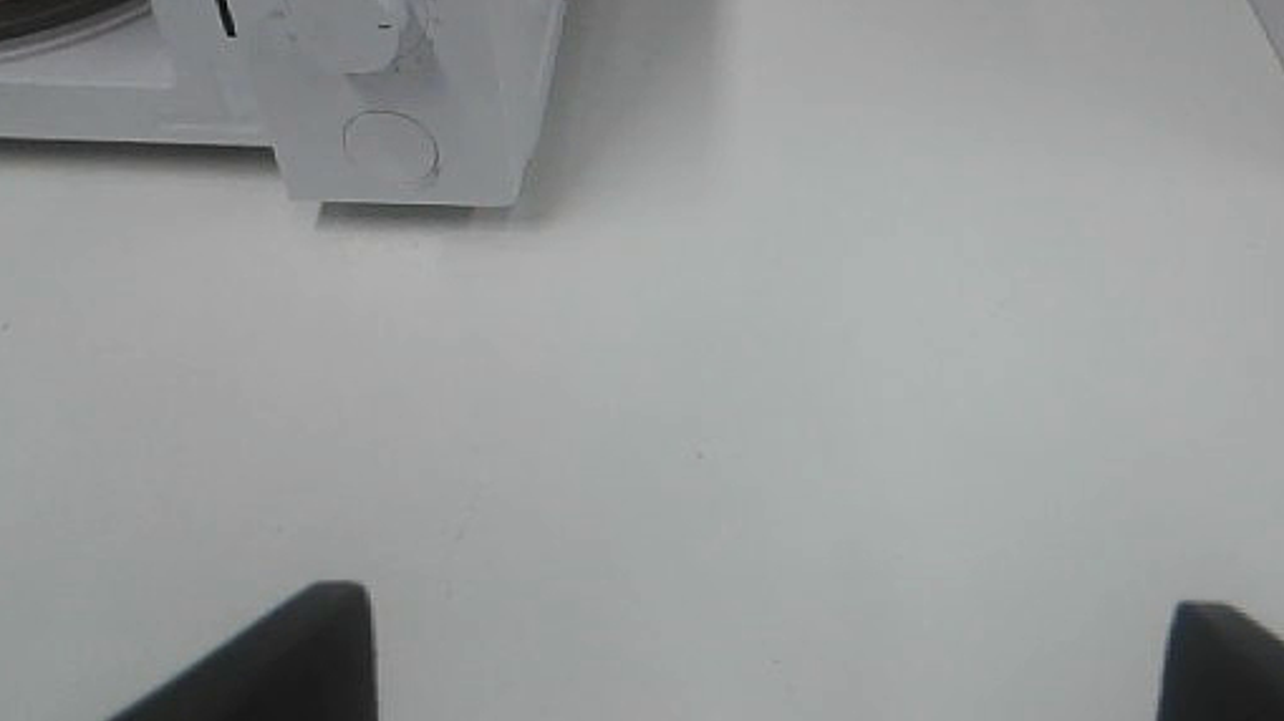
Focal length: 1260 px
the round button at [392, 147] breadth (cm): 3.6
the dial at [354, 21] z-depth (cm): 43.7
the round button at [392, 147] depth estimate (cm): 49.4
